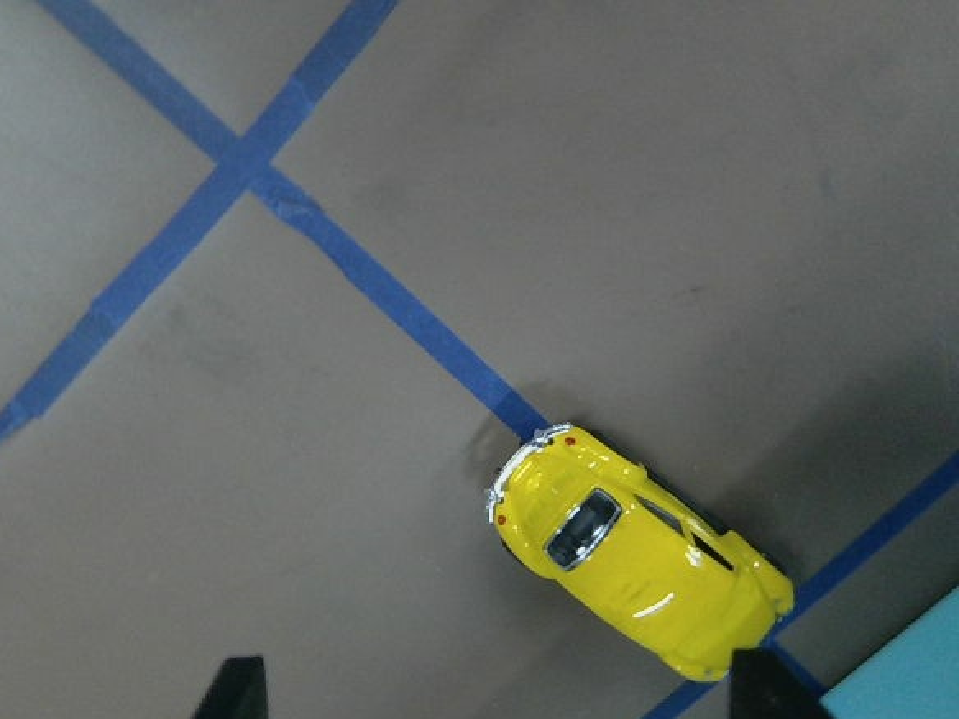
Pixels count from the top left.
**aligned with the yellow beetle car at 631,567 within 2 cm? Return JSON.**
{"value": false}

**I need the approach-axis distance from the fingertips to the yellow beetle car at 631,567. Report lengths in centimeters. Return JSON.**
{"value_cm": 6.5}

